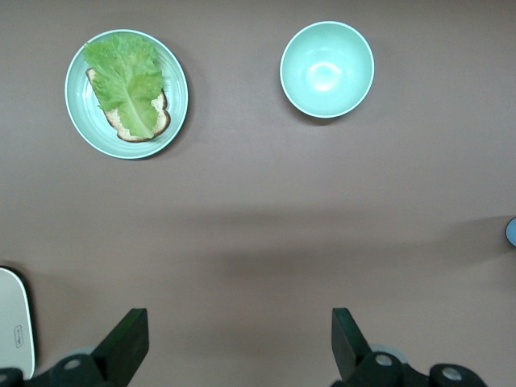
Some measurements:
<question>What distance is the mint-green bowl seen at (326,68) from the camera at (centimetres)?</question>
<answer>Around 49.0 cm.</answer>
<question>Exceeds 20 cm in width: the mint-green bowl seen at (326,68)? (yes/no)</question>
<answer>No</answer>
